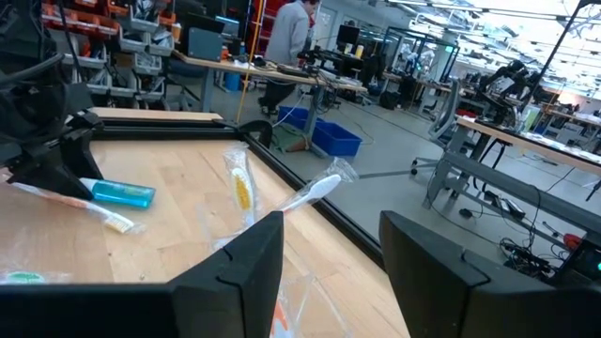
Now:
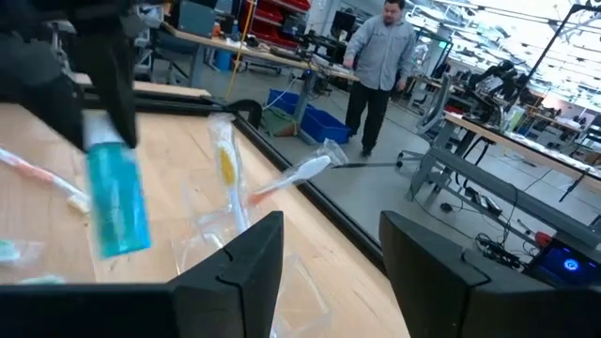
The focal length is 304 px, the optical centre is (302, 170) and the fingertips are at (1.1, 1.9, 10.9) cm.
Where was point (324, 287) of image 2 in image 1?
[342, 304]
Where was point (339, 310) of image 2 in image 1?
[359, 328]
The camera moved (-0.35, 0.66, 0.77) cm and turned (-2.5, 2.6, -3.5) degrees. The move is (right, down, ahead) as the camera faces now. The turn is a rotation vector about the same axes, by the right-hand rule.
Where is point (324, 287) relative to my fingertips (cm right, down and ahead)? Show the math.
Match in image 1: (342, 304)
Lens distortion: small
Corrected for the turn = (342, 304) rotated by (2.5, -2.6, 3.5) degrees = (320, 290)
Disparity in x = 320 - 324 = -4 px, too small to triangulate
Depth by eye ≈ 34.1 cm
Right of the camera = (x - centre x) * depth / focal length = (324 - 302) * 34.1 / 304 = 2.5 cm
Down from the camera = (y - centre y) * depth / focal length = (287 - 170) * 34.1 / 304 = 13.1 cm
From the fingertips = (right, down, depth) - fingertips = (2.5, 13.1, 34.1) - (1.1, 1.9, 10.9) = (1.4, 11.2, 23.2) cm
Between the fingers? no
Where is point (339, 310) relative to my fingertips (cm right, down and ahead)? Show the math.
Match in image 1: (359, 328)
Lens distortion: small
Corrected for the turn = (359, 328) rotated by (2.5, -2.6, 3.5) degrees = (335, 313)
Disparity in x = 335 - 339 = -4 px, too small to triangulate
Depth by eye ≈ 31.9 cm
Right of the camera = (x - centre x) * depth / focal length = (339 - 302) * 31.9 / 304 = 3.9 cm
Down from the camera = (y - centre y) * depth / focal length = (310 - 170) * 31.9 / 304 = 14.7 cm
From the fingertips = (right, down, depth) - fingertips = (3.9, 14.7, 31.9) - (1.1, 1.9, 10.9) = (2.8, 12.8, 21.0) cm
Between the fingers? no
